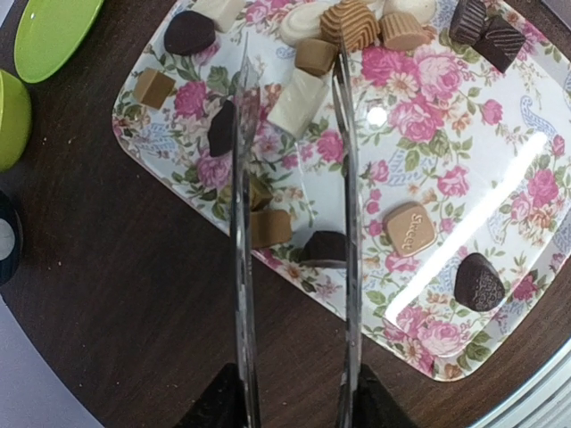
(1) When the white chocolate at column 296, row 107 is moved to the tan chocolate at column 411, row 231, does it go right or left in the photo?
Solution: right
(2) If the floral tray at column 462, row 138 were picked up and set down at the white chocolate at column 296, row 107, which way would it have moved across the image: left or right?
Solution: left
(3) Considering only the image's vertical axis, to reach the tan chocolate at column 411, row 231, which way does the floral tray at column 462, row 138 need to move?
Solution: down
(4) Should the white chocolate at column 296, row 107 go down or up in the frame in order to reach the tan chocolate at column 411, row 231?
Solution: down
